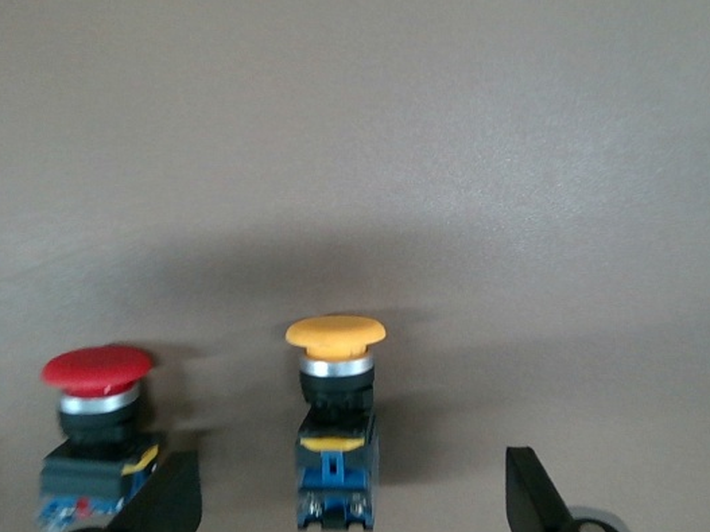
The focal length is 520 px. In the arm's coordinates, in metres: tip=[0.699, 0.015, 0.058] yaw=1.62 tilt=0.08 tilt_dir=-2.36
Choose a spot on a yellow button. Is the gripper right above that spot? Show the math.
Yellow button: at (337, 415)
Spot straight below the gripper: (363, 417)
Error right in the picture: about -0.010 m
Error up in the picture: about 0.000 m
Picture right, in the arm's axes = (cos(yaw), sin(yaw)) = (cos(1.62), sin(1.62)) = (-0.049, 0.999)
Picture up, in the arm's axes = (-sin(yaw), cos(yaw)) = (-0.999, -0.049)
Move = error right * picture right + error up * picture up = -0.010 * (-0.049, 0.999) + 0.000 * (-0.999, -0.049) = (0.000, -0.010) m
New position = tip + move = (0.699, 0.015) + (0.000, -0.010) = (0.699, 0.005) m
Distance to move = sqrt(0.000^2 + (-0.010)^2) = 0.010 m
Lined up (within 0.02 m)? 0.010 < 0.02, so yes
